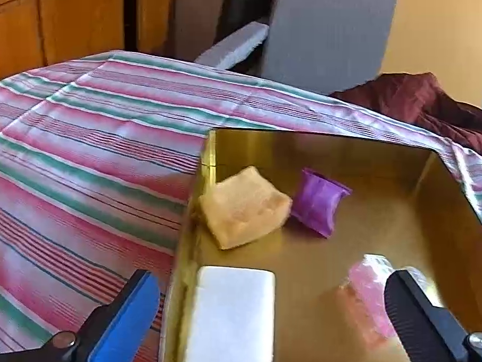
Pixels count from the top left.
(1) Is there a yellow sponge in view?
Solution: yep
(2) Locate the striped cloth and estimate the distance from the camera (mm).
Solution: column 29, row 183, 317 millimeters
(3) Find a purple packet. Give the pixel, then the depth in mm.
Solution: column 321, row 201, 314 millimeters
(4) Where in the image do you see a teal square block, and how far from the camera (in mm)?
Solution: not in frame
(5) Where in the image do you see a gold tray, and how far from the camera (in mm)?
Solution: column 464, row 193, 308 millimeters
